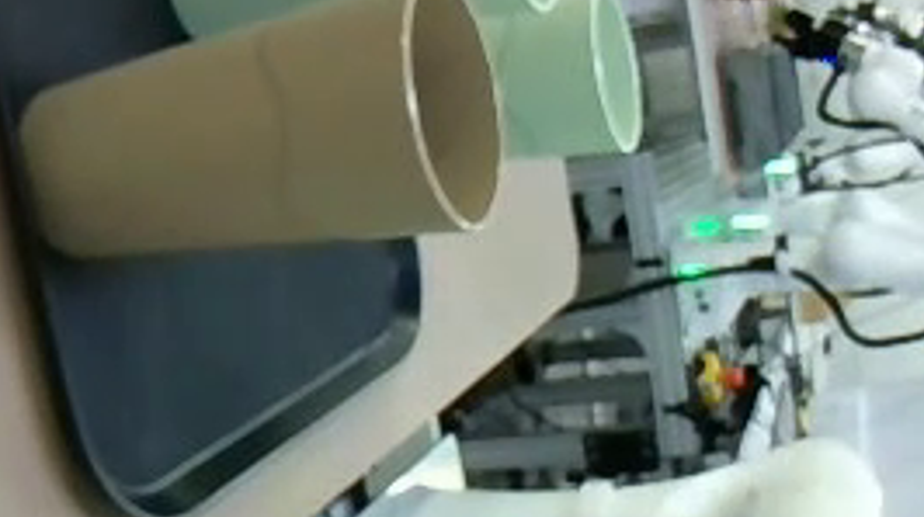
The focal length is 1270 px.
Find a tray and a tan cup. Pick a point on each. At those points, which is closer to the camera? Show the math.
Tray: pixel (185, 362), depth ≈ 52.8 cm
Tan cup: pixel (342, 119), depth ≈ 37.4 cm
Depths: 37.4 < 52.8
Answer: tan cup
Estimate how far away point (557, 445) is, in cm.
259.3
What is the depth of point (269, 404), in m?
0.588
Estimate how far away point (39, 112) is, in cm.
43.4
